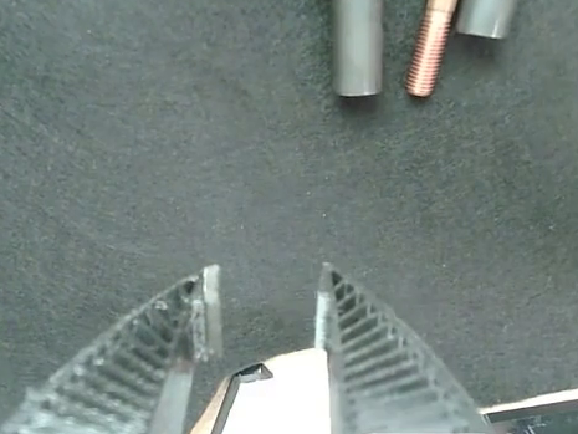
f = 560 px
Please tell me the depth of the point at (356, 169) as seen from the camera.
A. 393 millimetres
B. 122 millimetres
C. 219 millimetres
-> C
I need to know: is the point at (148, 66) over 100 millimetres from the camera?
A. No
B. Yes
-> B
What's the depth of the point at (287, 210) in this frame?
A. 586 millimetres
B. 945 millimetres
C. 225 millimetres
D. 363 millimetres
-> C
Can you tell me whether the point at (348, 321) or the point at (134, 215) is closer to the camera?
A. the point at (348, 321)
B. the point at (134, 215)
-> A
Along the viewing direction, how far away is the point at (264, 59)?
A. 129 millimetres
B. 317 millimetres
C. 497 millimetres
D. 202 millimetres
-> D
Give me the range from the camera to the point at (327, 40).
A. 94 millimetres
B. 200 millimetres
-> B
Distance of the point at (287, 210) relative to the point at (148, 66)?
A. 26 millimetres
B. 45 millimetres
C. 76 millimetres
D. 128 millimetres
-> C
